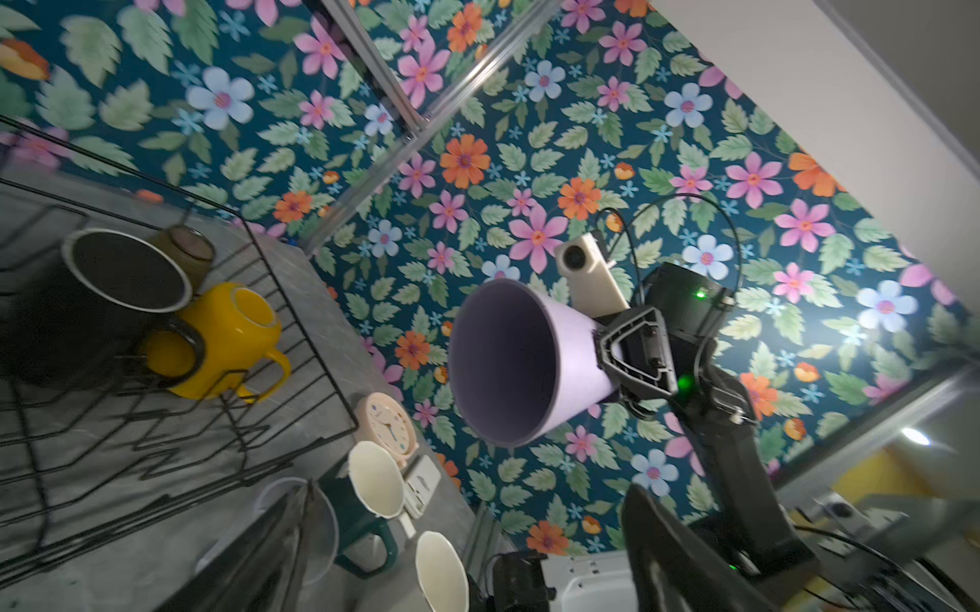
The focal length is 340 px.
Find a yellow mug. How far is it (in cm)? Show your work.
Position in the image: (236, 322)
Endpoints: (229, 389), (236, 283)
Apparent size = sqrt((236 - 229)^2 + (389 - 283)^2) = 106 px
Physical size ≈ 10.4 cm
Depth = focal length * physical size / apparent size = 340 * 10.4 / 106 = 33.4 cm
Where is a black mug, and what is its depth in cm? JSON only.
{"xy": [114, 289], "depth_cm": 25.1}
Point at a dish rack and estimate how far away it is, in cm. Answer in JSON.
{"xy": [117, 455], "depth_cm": 29.5}
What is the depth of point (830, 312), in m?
0.65
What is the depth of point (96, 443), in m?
0.28
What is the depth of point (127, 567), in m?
0.26
